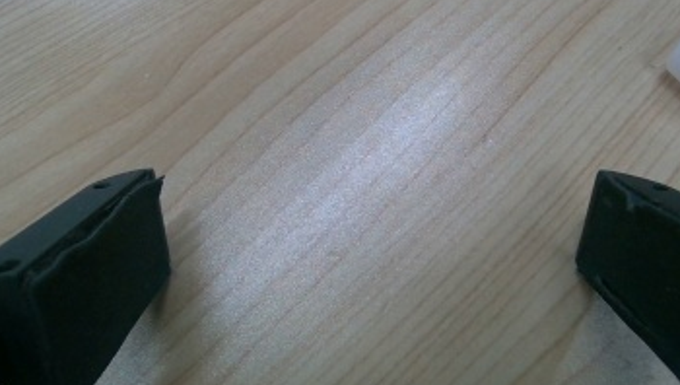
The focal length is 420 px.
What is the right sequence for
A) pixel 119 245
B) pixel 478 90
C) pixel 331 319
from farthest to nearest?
pixel 478 90 > pixel 331 319 > pixel 119 245

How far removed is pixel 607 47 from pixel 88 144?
5.74 inches

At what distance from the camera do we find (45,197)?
0.103 m

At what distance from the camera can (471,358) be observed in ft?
0.292

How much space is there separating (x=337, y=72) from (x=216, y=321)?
7.1 centimetres

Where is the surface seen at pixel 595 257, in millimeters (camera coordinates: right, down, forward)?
(51, 13, 83)

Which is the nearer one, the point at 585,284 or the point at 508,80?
the point at 585,284

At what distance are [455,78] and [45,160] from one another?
109mm

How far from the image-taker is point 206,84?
4.55 inches

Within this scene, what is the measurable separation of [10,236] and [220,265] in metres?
0.050

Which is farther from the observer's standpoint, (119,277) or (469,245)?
(469,245)

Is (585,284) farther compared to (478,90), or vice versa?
(478,90)

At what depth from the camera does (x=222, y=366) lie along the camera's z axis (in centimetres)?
8.9

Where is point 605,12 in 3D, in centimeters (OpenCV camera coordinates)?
(8.0, -5.5, 12.6)

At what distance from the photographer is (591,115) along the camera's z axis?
0.367 ft

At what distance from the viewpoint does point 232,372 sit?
88mm

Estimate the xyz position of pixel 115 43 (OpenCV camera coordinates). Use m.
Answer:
(-0.064, -0.043, 0.121)

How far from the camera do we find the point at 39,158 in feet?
0.351

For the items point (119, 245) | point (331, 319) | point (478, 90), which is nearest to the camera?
point (119, 245)

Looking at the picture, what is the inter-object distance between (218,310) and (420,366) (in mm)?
45

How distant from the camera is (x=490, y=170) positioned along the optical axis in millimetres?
106

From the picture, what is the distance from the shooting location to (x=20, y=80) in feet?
0.381

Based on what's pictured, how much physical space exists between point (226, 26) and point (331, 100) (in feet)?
0.132
